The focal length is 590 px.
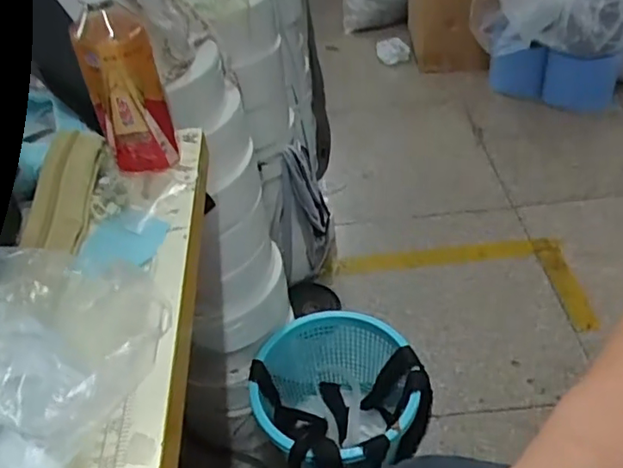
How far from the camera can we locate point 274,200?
1207 millimetres

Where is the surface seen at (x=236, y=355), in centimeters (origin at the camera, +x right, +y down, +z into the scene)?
(-12.5, 20.2, 97.0)

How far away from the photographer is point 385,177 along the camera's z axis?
1612 millimetres

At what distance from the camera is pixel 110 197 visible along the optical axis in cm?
54.5

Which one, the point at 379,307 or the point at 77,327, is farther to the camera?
the point at 379,307

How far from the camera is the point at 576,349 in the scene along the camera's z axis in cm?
119.1

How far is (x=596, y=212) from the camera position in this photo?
1459mm

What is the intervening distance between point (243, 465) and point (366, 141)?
94.5cm

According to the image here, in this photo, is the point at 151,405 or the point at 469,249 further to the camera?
the point at 469,249

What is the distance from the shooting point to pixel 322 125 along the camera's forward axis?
1331 mm

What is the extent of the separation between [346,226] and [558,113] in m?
0.828

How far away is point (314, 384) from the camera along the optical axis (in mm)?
1078

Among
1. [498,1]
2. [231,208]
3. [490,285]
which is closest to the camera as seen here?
[231,208]

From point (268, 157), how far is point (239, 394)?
0.438 metres

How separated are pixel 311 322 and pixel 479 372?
15.97 inches

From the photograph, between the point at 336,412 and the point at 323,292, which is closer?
the point at 336,412

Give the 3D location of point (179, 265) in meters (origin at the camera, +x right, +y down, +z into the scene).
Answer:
(-0.110, 0.026, 0.488)

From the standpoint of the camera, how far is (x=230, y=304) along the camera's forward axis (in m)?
0.890

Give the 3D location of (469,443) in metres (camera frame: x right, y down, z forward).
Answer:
(0.289, 0.383, 1.071)

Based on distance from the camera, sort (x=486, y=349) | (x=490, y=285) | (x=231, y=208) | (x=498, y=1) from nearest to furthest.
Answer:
(x=231, y=208) → (x=486, y=349) → (x=490, y=285) → (x=498, y=1)

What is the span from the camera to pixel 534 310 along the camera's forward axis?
1.298 metres

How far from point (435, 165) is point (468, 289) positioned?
426 millimetres

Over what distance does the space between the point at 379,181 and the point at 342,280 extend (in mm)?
356
